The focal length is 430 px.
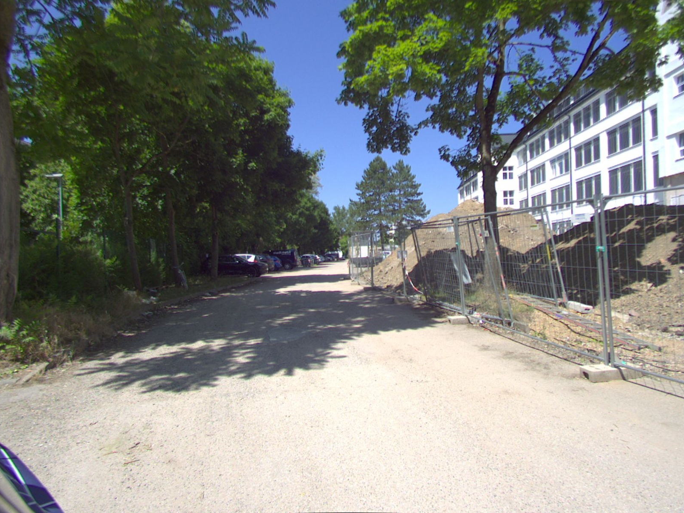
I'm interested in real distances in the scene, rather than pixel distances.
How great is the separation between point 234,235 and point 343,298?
22071 mm

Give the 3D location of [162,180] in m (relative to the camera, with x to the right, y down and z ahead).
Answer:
(-7.39, -3.05, 17.75)

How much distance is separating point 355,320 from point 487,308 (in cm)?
269

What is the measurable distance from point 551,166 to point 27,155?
5941 cm

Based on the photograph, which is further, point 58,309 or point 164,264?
point 164,264

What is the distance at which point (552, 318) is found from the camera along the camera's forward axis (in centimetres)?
752

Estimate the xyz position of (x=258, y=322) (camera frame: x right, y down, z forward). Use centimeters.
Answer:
(-178, 138, 920)

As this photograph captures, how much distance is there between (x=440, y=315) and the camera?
9.01 metres

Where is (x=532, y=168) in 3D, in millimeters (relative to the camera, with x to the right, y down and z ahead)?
(27689, -12403, 61241)

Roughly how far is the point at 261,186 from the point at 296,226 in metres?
37.8

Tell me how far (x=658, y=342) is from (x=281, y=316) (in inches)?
276

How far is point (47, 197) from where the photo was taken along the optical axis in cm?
1819

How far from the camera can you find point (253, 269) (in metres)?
27.9

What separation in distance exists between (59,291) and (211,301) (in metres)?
5.50

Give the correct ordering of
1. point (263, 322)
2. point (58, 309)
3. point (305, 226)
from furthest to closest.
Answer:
1. point (305, 226)
2. point (263, 322)
3. point (58, 309)

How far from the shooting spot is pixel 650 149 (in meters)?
36.2

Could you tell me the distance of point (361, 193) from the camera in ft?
237

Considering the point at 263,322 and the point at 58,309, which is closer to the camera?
the point at 58,309

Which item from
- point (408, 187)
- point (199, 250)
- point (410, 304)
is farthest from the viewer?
point (408, 187)

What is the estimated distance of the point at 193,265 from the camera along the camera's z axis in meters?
29.3

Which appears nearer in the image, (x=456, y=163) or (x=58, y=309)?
(x=58, y=309)

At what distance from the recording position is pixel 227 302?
42.5 ft

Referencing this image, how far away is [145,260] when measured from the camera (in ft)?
51.2
